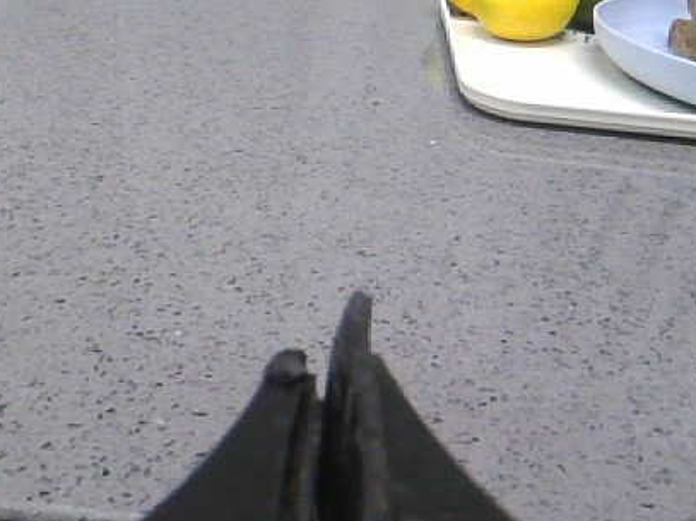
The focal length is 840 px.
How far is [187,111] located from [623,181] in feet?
0.68

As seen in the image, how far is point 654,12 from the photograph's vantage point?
592 mm

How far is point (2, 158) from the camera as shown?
0.34m

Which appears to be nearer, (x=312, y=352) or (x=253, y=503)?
(x=253, y=503)

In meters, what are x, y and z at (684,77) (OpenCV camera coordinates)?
(0.179, -0.097, 0.446)

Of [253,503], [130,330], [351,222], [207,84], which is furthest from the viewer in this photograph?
[207,84]

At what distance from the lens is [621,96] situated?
0.49 metres

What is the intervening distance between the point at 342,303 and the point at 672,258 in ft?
0.44

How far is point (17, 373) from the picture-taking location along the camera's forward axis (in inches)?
8.87

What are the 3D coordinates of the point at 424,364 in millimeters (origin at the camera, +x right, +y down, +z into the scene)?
(22, 30, 247)

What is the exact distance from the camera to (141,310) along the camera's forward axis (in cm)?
25.6

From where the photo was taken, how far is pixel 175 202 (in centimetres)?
31.9

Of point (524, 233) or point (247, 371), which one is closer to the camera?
point (247, 371)

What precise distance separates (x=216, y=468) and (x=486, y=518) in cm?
2.7

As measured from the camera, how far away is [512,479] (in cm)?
21.0

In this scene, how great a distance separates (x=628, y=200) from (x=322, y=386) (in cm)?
19.0

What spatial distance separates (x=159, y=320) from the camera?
252 mm
